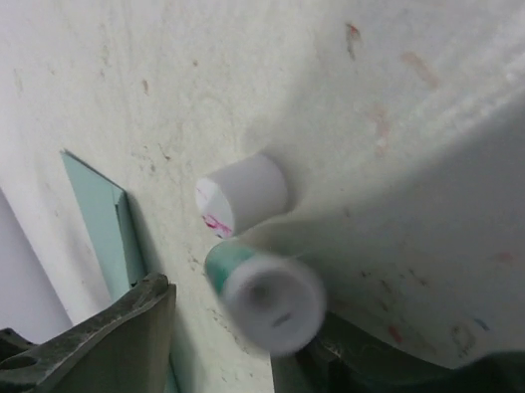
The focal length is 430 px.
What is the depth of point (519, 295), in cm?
8.3
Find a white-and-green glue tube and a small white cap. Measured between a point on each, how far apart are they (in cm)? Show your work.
White-and-green glue tube: at (267, 295), depth ≈ 10.2 cm
Small white cap: at (242, 194), depth ≈ 12.1 cm
Difference across the image ≈ 2.6 cm
Depth difference = 12.1 - 10.2 = 1.9 cm
Straight-line distance = √(difference across the image² + depth difference²) = √(2.6² + 1.9²) = 3.2 cm
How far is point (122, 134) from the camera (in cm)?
22.2
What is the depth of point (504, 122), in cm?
7.3
